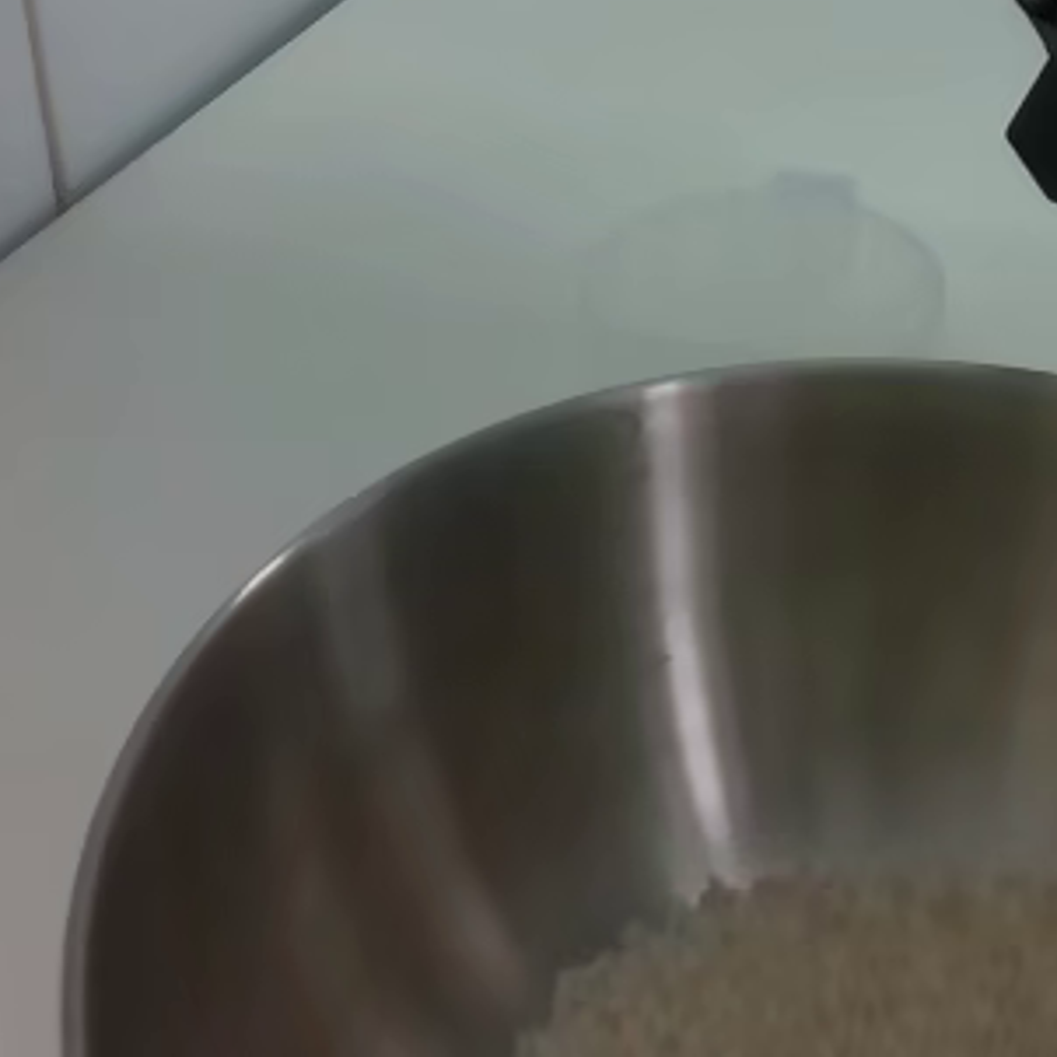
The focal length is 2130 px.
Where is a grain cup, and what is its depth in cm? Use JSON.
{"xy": [764, 274], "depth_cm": 56.2}
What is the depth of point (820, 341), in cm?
53.5
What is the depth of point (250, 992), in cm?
30.8
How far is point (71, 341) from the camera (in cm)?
54.3
